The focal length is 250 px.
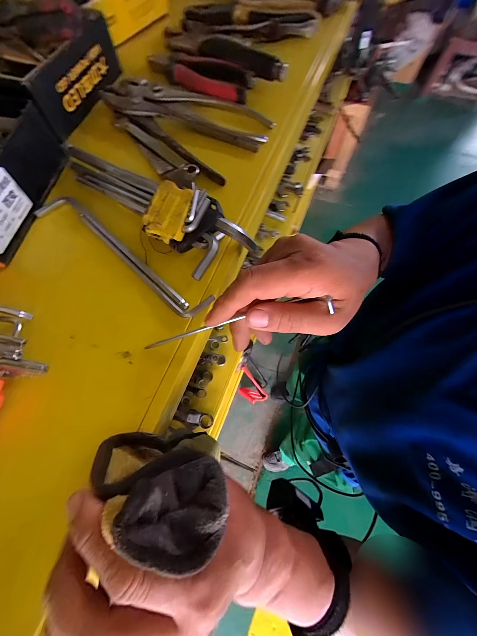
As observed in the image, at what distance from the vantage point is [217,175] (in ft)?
0.84

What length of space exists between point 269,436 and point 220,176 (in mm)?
1334

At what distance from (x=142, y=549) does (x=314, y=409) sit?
0.49m

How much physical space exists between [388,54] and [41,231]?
2.26 m

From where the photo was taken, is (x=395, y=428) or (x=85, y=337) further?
(x=395, y=428)

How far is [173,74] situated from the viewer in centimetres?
31.1

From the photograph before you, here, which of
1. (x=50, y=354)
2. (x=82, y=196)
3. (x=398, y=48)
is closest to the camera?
(x=50, y=354)

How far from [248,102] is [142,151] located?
0.557ft

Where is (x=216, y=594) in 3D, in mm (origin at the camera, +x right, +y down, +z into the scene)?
(-11, 143, 129)

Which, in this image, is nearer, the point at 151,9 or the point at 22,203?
the point at 22,203

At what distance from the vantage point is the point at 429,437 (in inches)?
9.05

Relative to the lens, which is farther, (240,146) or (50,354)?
(240,146)

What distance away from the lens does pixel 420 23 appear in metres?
1.68

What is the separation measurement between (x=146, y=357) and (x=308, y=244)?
0.15m

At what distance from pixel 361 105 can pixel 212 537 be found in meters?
1.91

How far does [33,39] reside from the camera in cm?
26.5

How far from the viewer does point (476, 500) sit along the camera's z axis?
0.20 meters

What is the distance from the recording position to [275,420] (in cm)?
135.4

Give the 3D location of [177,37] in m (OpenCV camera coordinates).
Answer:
(-0.084, -0.385, 0.342)

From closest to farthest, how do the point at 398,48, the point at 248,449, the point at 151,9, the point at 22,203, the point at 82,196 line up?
the point at 22,203 → the point at 82,196 → the point at 151,9 → the point at 248,449 → the point at 398,48

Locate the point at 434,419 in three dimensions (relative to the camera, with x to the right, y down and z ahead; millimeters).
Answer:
(174, 90, 221)

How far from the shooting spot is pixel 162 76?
32.5cm

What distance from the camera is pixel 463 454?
0.20 metres
